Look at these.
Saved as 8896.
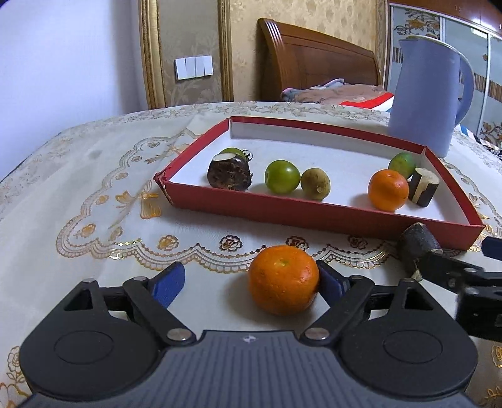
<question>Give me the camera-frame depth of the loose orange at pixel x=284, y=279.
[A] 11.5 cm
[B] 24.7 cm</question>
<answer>[A]</answer>
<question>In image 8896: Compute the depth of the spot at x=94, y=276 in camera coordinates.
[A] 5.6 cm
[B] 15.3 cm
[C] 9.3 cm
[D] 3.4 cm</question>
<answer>[B]</answer>
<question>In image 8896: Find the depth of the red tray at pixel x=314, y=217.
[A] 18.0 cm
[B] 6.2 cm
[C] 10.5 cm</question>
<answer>[A]</answer>
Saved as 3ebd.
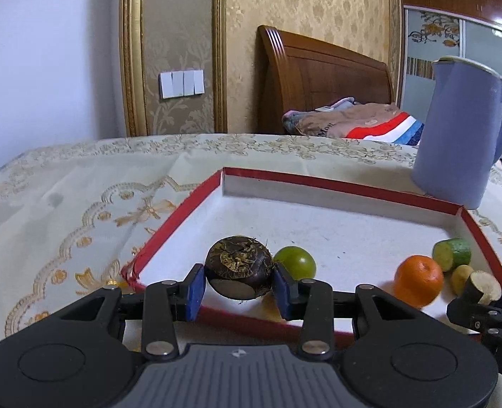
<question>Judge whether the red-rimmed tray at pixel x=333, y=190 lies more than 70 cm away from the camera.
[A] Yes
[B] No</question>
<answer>[B]</answer>
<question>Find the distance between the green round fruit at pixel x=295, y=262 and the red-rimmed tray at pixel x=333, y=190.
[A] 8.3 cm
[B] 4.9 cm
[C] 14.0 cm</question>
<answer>[C]</answer>
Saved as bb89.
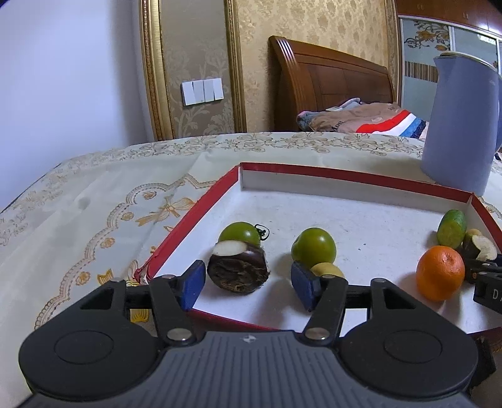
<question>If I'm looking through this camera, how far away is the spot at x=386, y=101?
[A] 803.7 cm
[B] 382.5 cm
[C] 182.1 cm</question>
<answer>[C]</answer>
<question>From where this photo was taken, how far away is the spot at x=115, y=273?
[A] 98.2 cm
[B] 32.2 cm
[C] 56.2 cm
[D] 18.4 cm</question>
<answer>[D]</answer>
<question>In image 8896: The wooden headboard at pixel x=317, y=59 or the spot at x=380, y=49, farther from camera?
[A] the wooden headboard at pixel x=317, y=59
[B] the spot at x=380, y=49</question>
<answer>[B]</answer>
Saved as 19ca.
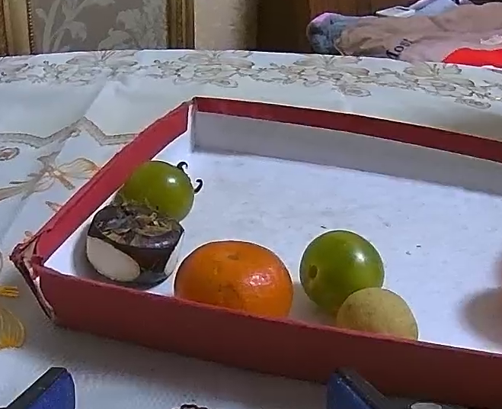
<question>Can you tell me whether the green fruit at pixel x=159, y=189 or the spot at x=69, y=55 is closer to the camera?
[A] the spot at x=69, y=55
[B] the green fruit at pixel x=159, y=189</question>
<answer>[B]</answer>
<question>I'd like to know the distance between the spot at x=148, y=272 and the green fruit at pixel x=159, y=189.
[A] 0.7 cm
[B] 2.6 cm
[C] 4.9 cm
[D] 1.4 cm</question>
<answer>[C]</answer>
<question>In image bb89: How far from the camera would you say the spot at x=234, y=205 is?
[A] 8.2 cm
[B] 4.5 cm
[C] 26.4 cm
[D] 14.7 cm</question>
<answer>[C]</answer>
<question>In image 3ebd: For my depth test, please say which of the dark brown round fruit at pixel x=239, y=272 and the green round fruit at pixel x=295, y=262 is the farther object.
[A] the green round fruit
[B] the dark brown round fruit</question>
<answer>[A]</answer>
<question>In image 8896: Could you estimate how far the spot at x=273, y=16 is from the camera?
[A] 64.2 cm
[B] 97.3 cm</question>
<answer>[B]</answer>
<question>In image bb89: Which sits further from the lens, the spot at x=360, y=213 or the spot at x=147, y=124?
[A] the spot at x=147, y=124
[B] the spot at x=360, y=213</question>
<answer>[A]</answer>
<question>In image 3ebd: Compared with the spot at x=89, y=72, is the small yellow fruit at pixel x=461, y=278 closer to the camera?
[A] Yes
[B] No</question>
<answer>[A]</answer>
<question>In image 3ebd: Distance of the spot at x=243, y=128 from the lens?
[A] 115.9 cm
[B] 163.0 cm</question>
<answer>[A]</answer>
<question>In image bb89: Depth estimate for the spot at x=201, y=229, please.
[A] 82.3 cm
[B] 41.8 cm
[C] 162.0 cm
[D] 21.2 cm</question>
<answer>[D]</answer>
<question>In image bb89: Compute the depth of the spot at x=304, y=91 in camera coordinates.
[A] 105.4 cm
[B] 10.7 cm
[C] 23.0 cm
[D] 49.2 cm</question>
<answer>[A]</answer>
